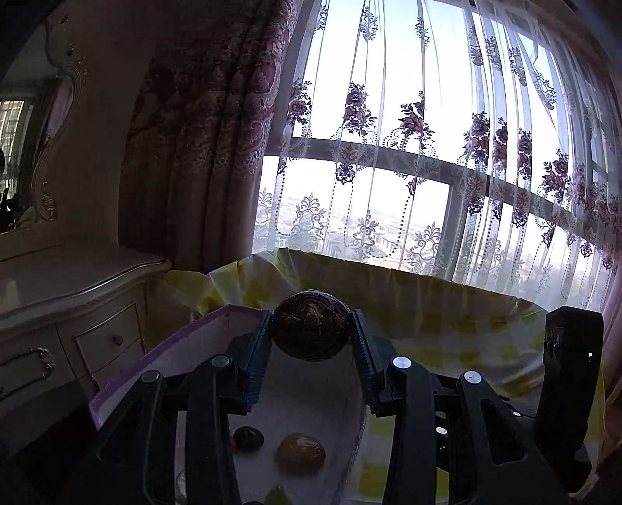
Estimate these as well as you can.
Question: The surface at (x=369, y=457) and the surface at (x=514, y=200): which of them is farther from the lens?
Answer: My answer is the surface at (x=514, y=200).

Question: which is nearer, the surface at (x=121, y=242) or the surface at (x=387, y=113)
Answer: The surface at (x=387, y=113) is closer.

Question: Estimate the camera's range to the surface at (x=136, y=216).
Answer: 689 millimeters or so.

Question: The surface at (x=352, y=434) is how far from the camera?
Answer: The surface at (x=352, y=434) sits about 235 millimeters away.

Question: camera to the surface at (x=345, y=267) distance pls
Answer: The depth is 633 millimeters.

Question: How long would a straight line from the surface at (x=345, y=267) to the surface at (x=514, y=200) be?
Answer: Just about 614 millimeters.

